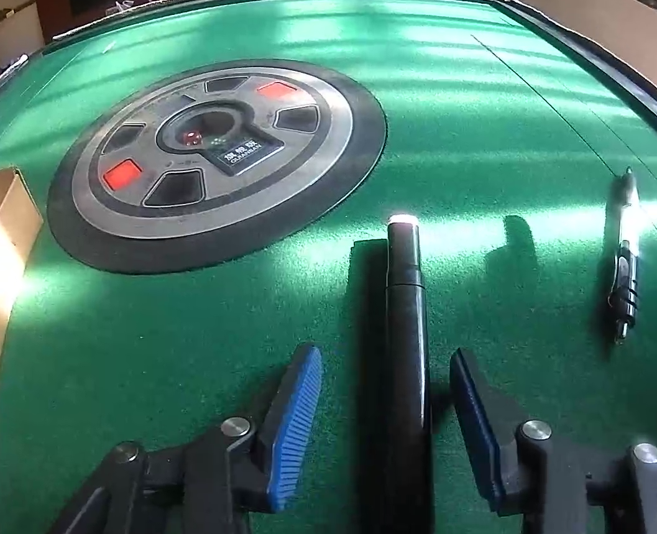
How much is the distance from pixel x=413, y=459 to the table at pixel x=452, y=76? Answer: Around 28.9 centimetres.
How much is the distance from the pen at pixel x=624, y=257 to pixel x=452, y=413? Answer: Around 11.8 centimetres.
How much is the distance from the black marker at pixel x=406, y=356 to pixel x=143, y=524? Answer: Around 9.1 centimetres.
How much is the distance from pixel x=546, y=20 to pixel x=469, y=408? Answer: Around 59.8 centimetres.
How much is the distance from pixel x=537, y=64 to pixel x=309, y=214? Answer: Around 31.9 centimetres.
